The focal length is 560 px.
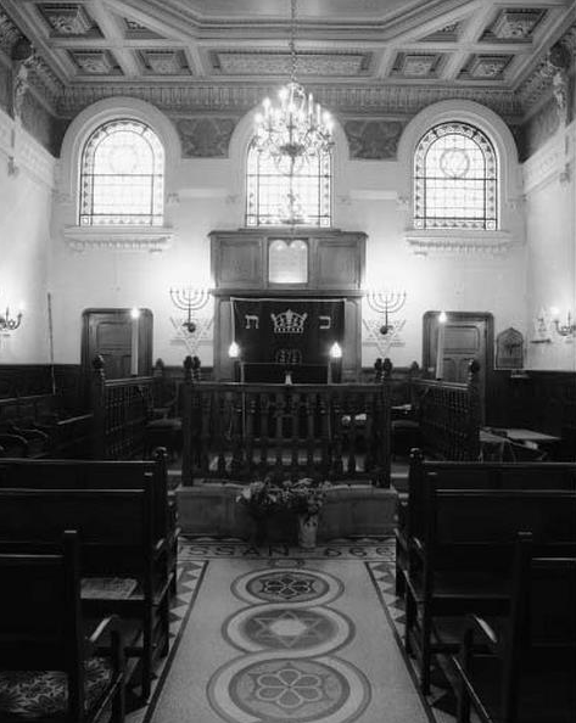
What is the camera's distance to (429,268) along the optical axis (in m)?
10.6

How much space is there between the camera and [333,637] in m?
3.48

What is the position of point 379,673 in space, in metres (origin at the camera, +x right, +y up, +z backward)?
(0.50, -1.71, -3.08)

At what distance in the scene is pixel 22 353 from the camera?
9660 millimetres

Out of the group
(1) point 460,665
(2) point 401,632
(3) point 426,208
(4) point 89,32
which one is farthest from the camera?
(3) point 426,208

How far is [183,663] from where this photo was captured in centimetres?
316

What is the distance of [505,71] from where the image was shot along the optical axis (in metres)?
10.3

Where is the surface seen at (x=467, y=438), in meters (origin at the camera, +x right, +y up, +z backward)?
(2.01, -0.87, -6.32)

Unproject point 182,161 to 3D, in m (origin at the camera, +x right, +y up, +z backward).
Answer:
(-2.01, 3.80, -10.70)

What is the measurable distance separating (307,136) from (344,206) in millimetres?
3576

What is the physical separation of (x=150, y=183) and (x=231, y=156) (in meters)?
1.67

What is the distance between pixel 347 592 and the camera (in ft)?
13.8

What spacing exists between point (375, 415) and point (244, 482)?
5.07ft

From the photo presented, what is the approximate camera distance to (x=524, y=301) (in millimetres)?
10569

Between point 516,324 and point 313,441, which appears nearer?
point 313,441

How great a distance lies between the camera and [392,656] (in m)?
3.27

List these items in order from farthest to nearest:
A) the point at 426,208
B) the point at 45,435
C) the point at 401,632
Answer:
the point at 426,208
the point at 45,435
the point at 401,632

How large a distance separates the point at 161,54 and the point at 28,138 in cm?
273

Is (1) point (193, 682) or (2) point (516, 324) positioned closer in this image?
(1) point (193, 682)

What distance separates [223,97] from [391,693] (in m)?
10.5

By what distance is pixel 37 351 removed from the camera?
402 inches

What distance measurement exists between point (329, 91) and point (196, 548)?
8.93m
